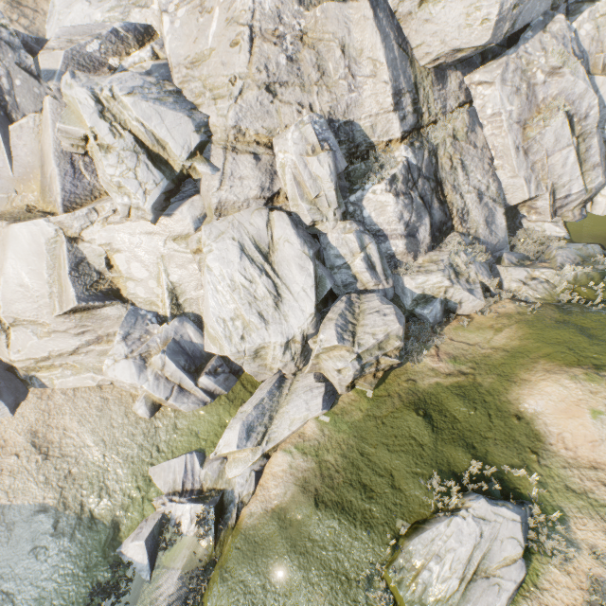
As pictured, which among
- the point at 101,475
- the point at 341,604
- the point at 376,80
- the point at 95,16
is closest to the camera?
the point at 341,604

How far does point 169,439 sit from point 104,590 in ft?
14.4

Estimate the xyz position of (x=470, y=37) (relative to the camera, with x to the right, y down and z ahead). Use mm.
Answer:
(6524, -10368, 11828)

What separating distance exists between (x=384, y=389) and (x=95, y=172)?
15.0m

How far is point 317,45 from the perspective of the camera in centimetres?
1245

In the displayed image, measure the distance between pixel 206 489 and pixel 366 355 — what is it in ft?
24.2

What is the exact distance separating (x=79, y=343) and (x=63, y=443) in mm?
3971

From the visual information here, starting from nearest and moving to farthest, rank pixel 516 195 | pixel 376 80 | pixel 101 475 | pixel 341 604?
1. pixel 341 604
2. pixel 101 475
3. pixel 376 80
4. pixel 516 195

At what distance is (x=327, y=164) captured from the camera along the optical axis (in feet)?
37.6

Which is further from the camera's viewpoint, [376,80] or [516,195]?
[516,195]

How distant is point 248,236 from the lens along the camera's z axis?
1240 cm

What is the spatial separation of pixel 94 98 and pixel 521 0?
16320mm

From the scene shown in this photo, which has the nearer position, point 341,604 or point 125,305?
point 341,604

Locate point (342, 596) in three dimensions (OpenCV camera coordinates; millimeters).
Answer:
(1011, 7537, 7793)

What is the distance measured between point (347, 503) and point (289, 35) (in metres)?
17.3

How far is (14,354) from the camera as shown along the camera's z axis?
1285 centimetres

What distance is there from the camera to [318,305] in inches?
473

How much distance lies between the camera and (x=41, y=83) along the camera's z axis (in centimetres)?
1269

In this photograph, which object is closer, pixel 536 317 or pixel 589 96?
pixel 536 317

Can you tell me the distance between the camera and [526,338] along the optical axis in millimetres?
11133

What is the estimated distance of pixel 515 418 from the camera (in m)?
9.59

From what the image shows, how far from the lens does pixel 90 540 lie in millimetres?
10250

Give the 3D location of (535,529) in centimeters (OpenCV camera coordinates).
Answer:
(595, 581, 776)
